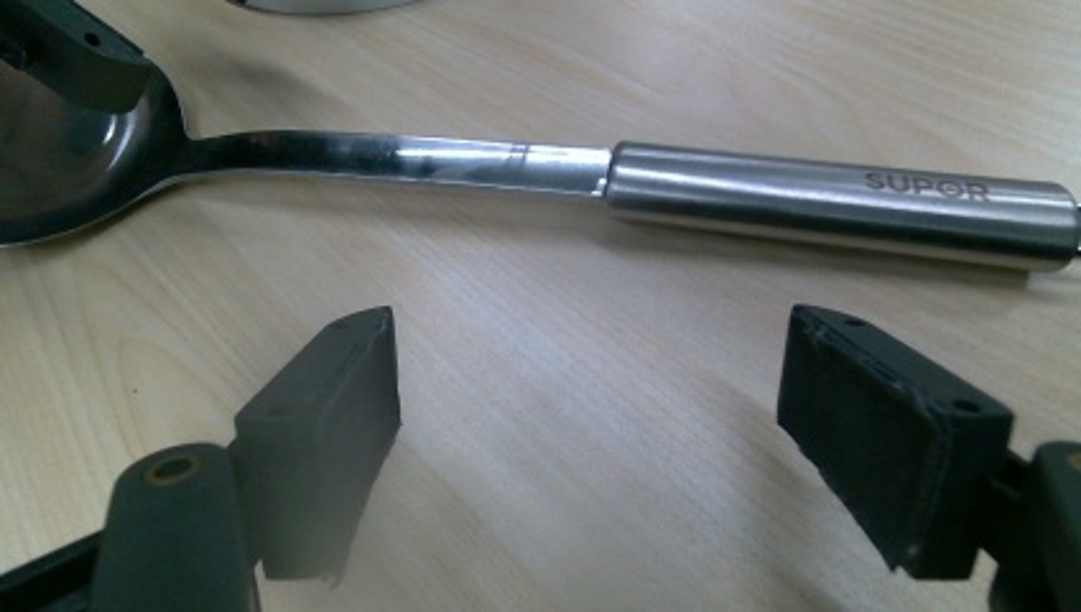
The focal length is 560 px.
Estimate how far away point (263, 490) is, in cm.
6.4
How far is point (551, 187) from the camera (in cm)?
14.8
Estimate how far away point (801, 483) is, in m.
0.110
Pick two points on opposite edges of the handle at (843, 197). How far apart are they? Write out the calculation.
True span ≈ 1.8 cm
Edge pixels: (839, 243), (847, 167)
Span in pixels = √((847 - 839)² + (243 - 167)²) = 76 px
